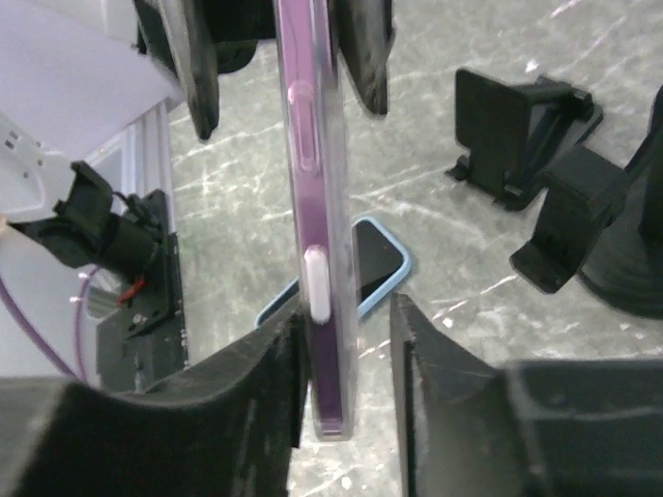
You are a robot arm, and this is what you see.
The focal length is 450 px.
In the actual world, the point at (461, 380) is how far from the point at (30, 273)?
Around 30.5 in
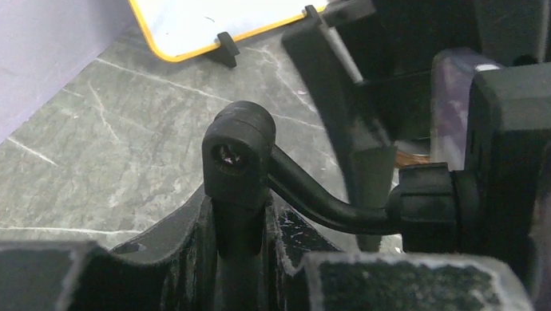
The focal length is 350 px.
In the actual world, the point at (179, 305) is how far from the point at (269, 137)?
Around 1.9 in
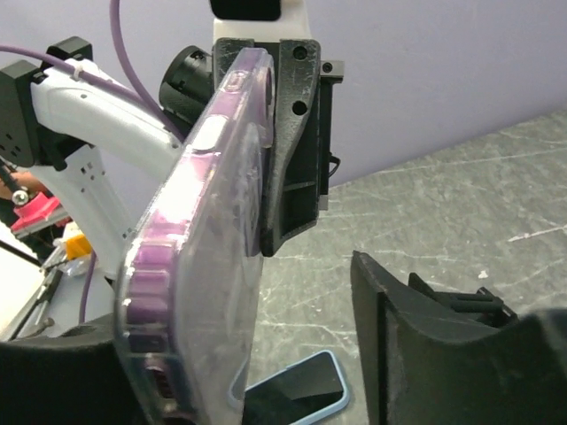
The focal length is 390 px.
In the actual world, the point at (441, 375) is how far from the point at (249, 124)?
Around 3.6 in
